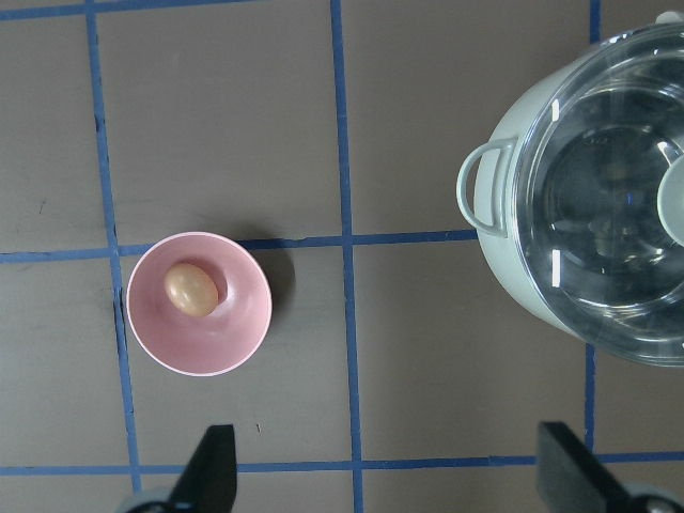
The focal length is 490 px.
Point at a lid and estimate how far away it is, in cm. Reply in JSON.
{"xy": [600, 207], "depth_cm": 44.0}
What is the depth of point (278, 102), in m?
0.483
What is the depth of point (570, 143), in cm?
43.0
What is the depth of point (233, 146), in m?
0.489
